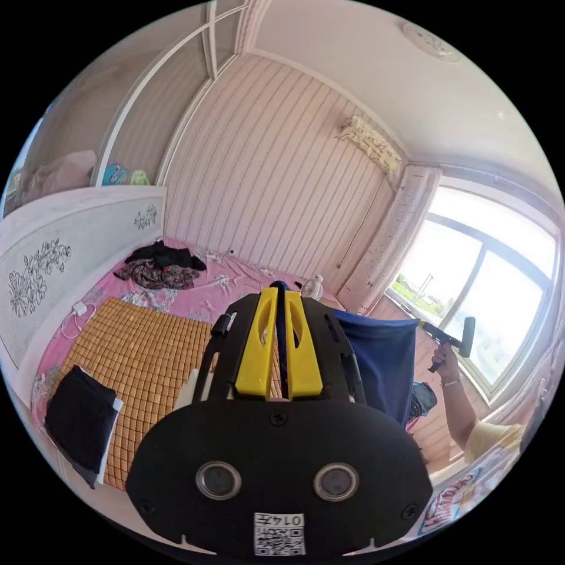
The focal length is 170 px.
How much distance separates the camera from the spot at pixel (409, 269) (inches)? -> 73.4 in
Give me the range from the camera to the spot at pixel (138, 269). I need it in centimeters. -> 82.5 cm
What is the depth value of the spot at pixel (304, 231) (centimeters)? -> 196.0 cm
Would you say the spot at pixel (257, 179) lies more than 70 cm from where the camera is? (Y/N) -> Y
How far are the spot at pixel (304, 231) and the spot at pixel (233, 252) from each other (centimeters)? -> 88.8 cm
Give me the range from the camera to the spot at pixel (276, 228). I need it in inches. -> 72.9 in
